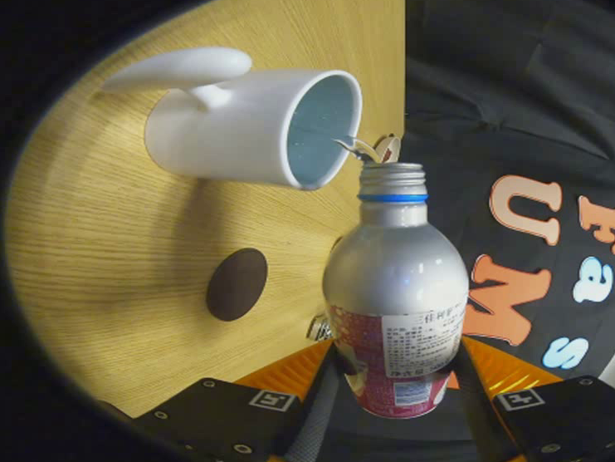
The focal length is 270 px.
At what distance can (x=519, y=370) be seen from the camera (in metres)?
0.07

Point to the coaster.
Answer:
(236, 284)

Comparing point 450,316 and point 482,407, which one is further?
point 450,316

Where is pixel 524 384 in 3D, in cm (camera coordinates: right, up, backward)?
(7.6, -7.0, -5.9)

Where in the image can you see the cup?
[242, 134]

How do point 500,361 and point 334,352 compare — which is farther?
point 334,352

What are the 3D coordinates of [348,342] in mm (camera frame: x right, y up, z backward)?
(15, -56, -108)

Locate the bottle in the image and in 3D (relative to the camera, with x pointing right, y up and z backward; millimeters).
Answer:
(396, 283), at (31, -22, -90)

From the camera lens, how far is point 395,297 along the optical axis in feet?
0.29

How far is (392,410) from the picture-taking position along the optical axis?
0.11 m

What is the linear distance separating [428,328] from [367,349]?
29 millimetres

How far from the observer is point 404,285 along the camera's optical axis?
0.291 ft

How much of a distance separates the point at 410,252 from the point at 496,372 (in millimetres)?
73

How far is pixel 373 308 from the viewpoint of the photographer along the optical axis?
93mm

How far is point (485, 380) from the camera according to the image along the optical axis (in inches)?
2.81

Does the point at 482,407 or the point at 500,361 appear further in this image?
the point at 500,361

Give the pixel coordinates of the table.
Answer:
(102,267)

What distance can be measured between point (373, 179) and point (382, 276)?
0.04 metres

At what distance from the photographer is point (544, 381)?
5.5 cm

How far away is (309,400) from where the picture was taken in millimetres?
81

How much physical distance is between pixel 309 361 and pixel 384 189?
9.7cm
